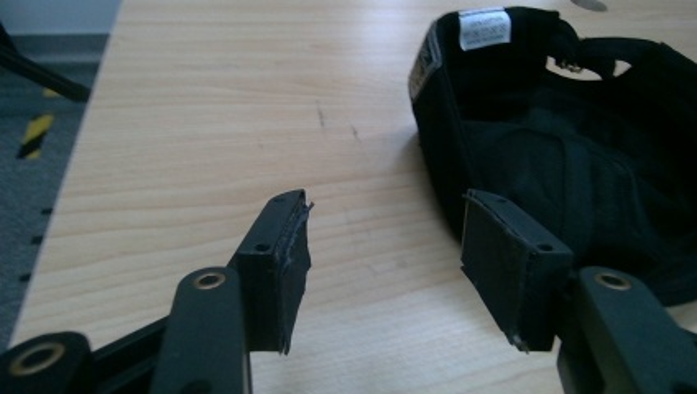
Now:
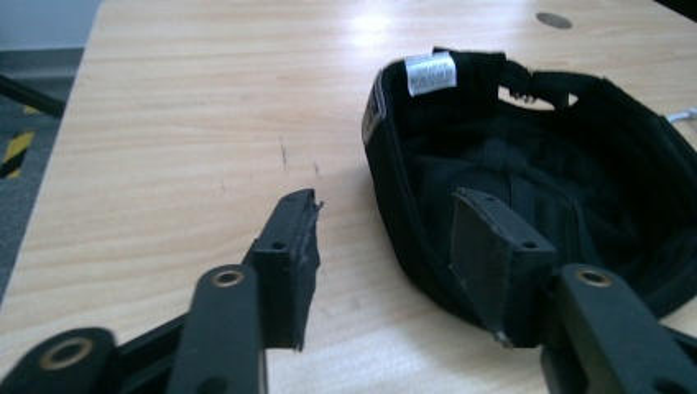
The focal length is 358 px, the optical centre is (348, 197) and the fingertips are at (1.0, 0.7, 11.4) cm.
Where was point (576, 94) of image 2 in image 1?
[628, 61]
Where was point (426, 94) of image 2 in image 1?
[478, 50]
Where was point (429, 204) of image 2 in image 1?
[479, 164]
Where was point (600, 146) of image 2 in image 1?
[652, 117]
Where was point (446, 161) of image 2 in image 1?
[494, 124]
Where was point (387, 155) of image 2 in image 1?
[441, 105]
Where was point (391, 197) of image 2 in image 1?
[444, 150]
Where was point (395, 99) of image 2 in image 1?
[448, 51]
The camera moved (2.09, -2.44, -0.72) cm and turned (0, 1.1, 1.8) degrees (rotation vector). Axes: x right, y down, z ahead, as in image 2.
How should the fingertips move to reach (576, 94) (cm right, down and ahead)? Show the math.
Match in image 1: (628, 61)
Lens distortion: small
With the camera's turn undone = (628, 61) rotated by (0, -1.1, -1.8) degrees = (613, 54)
Parallax in y = 54 − 94 = -40 px
Pixels from centre = 54 − 197 = -143 px
Depth = (focal length × move down − pixels from centre × move ahead) ÷ parallax = (358 × (-2.44) − (-143) × (-0.72)) ÷ (-40) = (-873.52 − 102.96) ÷ (-40) = -976.48 ÷ (-40) = 24.4 cm
Right of the camera ≈ 15.7 cm
Down from the camera ≈ -7.1 cm
From the fingertips = (right, down, depth) − fingertips = (15.7, -7.1, 24.4) − (1.0, 0.7, 11.4) = (14.7, -7.8, 13.0) cm
Is that point where the fingertips would close? no
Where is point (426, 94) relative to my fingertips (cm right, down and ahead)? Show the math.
Match in image 1: (478, 50)
Lens distortion: small
With the camera's turn undone = (478, 50) rotated by (0, -1.1, -1.8) degrees = (466, 47)
Parallax in y = 47 − 94 = -47 px
Pixels from centre = 47 − 197 = -150 px
Depth = (focal length × move down − pixels from centre × move ahead) ÷ parallax = (358 × (-2.44) − (-150) × (-0.72)) ÷ (-47) = (-873.52 − 108) ÷ (-47) = -981.52 ÷ (-47) = 20.9 cm
Right of the camera = (x − centre x) × depth ÷ focal length = (426 − 348) × 20.9 ÷ 358 = 4.6 cm
Down from the camera = (y − centre y) × depth ÷ focal length = (94 − 197) × 20.9 ÷ 358 = -6.0 cm
From the fingertips = (right, down, depth) − fingertips = (4.6, -6.0, 20.9) − (1.0, 0.7, 11.4) = (3.6, -6.7, 9.5) cm
Is that point where the fingertips would close? no
